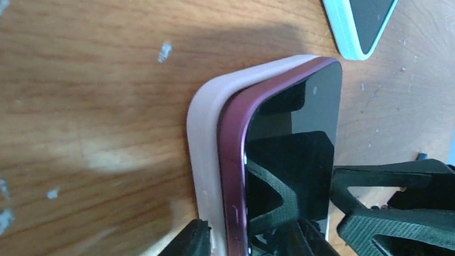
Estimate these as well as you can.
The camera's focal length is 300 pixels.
- Measure how far the pink-edged phone at (277, 126) is from the gripper's fingertips. Report lengths in inches. Number only.
= 1.4
- Before approaching the pink-cased phone at (240, 110), how far must I move horizontally and vertically to be lined up, in inches?
= left 0.1, up 1.7
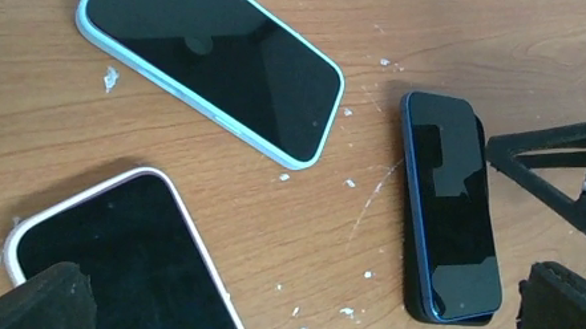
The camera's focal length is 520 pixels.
- Measure how far the blue phone at (455, 285) is from the gripper's fingertips. Report lengths in inches. Number only.
= 10.3
